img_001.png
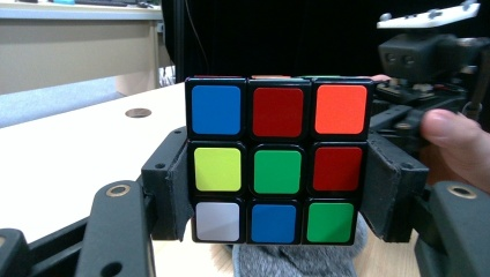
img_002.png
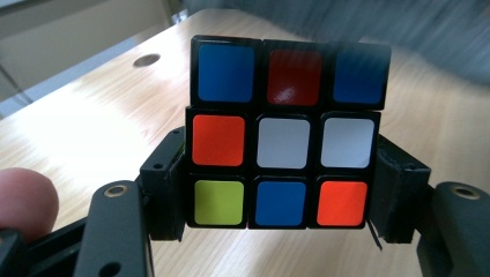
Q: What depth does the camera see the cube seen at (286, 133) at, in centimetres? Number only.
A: 8.2
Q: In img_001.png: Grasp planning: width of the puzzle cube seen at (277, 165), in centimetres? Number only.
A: 6.2
